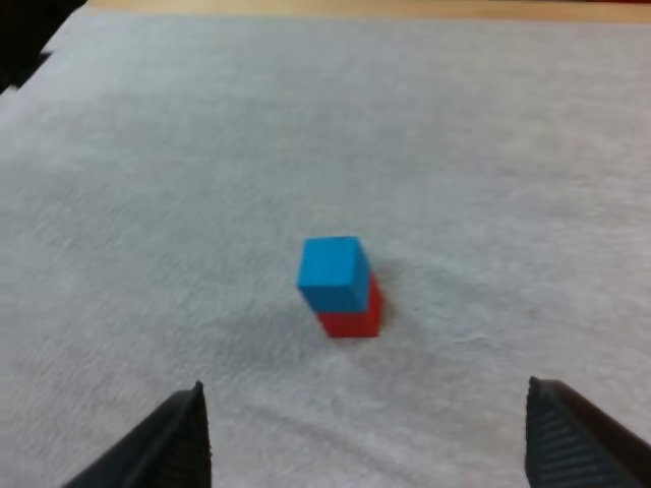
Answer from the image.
<question>What's the straight distance from the red cube seen at x=356, y=318 over to the blue cube seen at x=333, y=272?
1) 23mm
2) 49mm</question>
<answer>2</answer>
<question>200mm — is the blue cube seen at x=333, y=272 closer than that to the camera?
1) No
2) Yes</question>
<answer>1</answer>
<question>Find the distance between the red cube seen at x=356, y=318 and the camera.
1) 2096mm
2) 449mm
3) 4528mm
4) 970mm</question>
<answer>2</answer>
